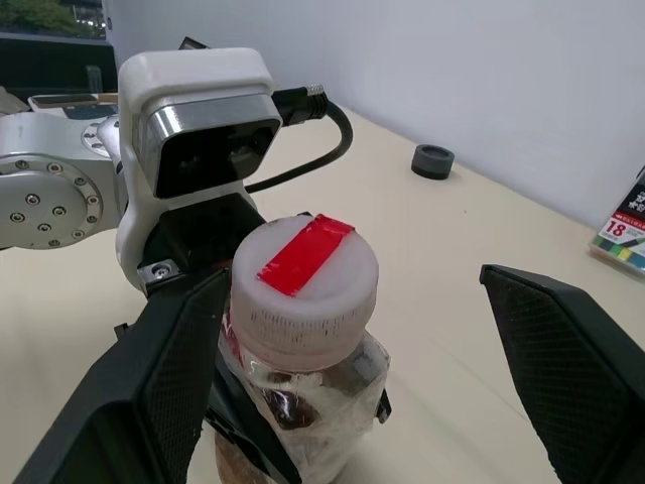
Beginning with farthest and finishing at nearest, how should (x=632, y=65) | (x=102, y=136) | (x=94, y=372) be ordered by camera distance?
(x=632, y=65)
(x=102, y=136)
(x=94, y=372)

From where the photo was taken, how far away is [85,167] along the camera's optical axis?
0.648 ft

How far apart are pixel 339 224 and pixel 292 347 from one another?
0.138 feet

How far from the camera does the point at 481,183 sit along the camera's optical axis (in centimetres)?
66.4

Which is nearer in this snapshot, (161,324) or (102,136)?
(161,324)

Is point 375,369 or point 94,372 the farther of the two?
point 375,369

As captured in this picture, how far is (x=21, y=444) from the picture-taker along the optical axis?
0.218 m

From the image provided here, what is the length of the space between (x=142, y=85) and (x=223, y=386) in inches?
3.95

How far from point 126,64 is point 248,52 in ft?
0.127

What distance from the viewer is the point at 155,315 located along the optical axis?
0.072m

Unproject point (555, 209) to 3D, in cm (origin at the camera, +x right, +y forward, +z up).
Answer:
(37.6, 62.1, 5.3)

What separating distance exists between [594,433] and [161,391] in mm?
70

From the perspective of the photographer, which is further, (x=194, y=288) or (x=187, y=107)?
(x=187, y=107)

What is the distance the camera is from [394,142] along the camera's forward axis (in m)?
0.765

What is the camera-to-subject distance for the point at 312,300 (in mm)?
108

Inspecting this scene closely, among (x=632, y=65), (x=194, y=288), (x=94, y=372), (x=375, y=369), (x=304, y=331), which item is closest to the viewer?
(x=94, y=372)

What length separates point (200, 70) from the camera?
12.1 centimetres

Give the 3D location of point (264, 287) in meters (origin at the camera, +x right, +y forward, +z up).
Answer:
(-0.014, 0.109, -0.012)

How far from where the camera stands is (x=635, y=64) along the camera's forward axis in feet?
1.674

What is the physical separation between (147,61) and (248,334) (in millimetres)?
85

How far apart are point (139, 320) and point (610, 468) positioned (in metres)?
0.082

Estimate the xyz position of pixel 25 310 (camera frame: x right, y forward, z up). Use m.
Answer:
(-0.222, 0.299, -0.051)

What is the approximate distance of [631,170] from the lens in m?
0.536
